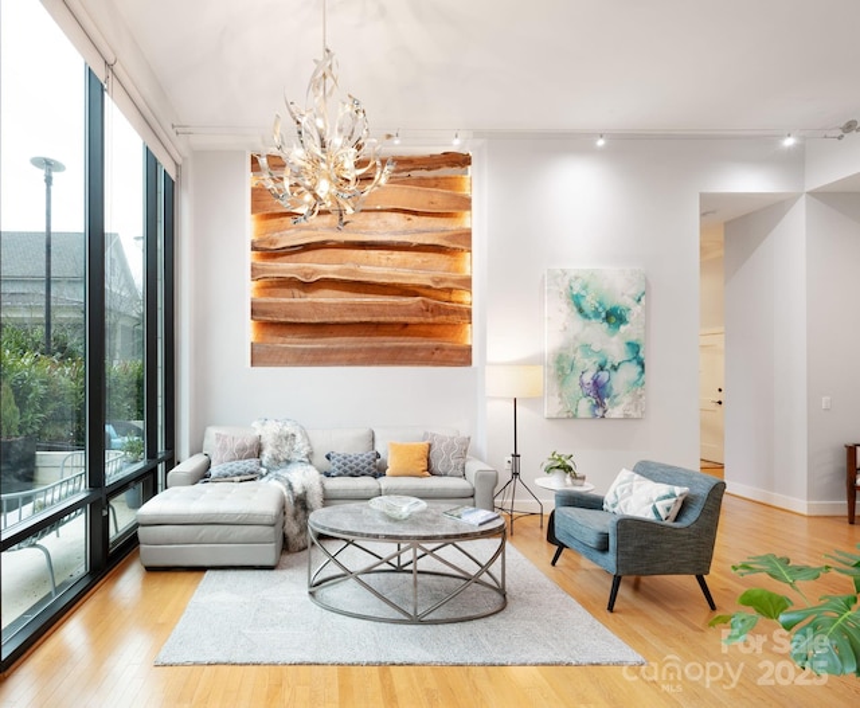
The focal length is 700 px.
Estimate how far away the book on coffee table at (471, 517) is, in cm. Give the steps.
Endpoints: (445, 511), (494, 520)
Physical size ≈ 27.9 cm
Apparent size = √((494 − 445)² + (520 − 511)²) = 50 px
Distance from the camera = focal length × physical size ÷ apparent size = 700 × 27.9 ÷ 50 = 390.6 cm
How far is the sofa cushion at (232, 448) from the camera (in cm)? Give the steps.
Endpoints: (211, 450), (259, 450)
Physical size ≈ 39.0 cm
Apparent size = 259 − 211 = 48 px
Distance from the camera = focal length × physical size ÷ apparent size = 700 × 39.0 ÷ 48 = 568.8 cm
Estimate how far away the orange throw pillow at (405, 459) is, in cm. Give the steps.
Endpoints: (386, 459), (428, 459)
Physical size ≈ 34.5 cm
Apparent size = 428 − 386 = 42 px
Distance from the camera = focal length × physical size ÷ apparent size = 700 × 34.5 ÷ 42 = 575.0 cm
